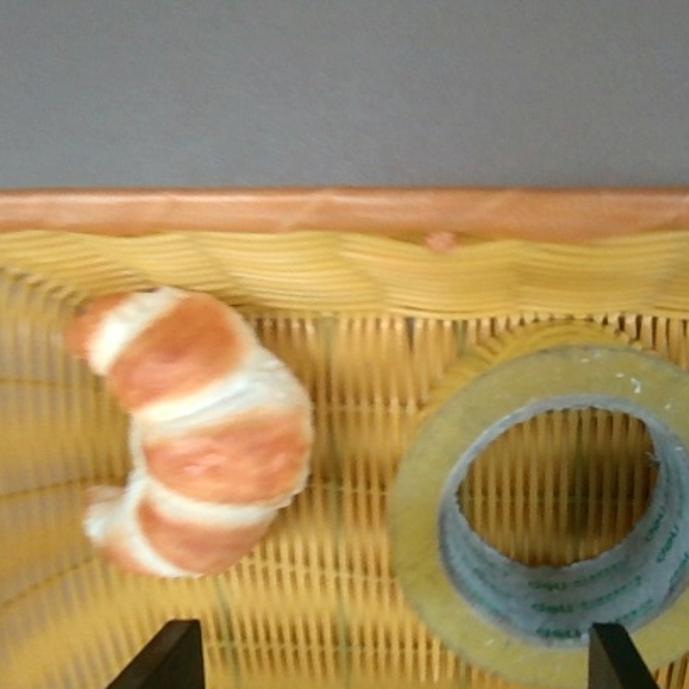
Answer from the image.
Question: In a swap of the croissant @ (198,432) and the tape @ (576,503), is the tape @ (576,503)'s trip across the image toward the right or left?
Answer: Left

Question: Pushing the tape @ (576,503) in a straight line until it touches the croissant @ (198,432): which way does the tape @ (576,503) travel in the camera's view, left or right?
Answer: Left

